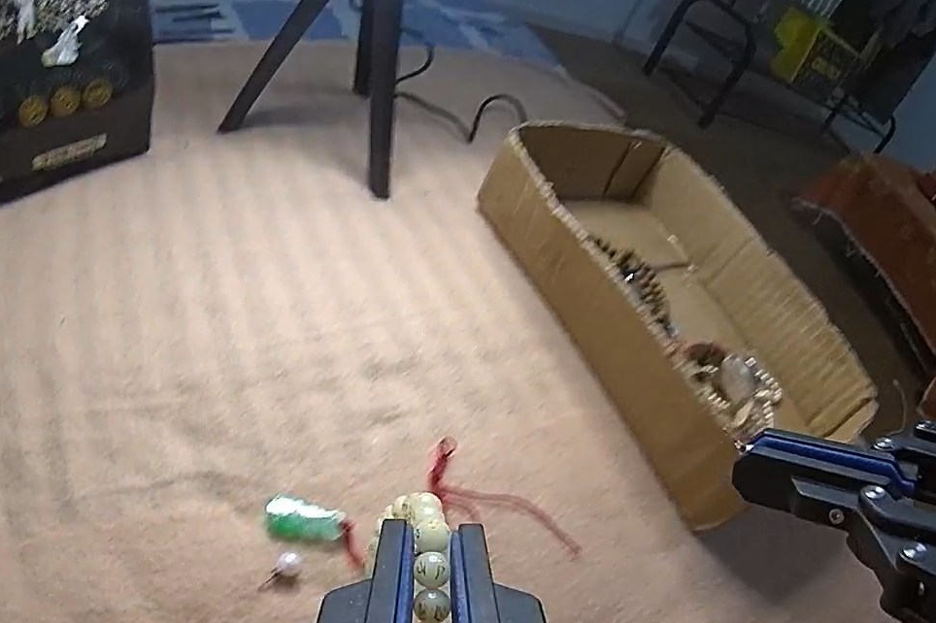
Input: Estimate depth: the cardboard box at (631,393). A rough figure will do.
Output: Approx. 300 mm
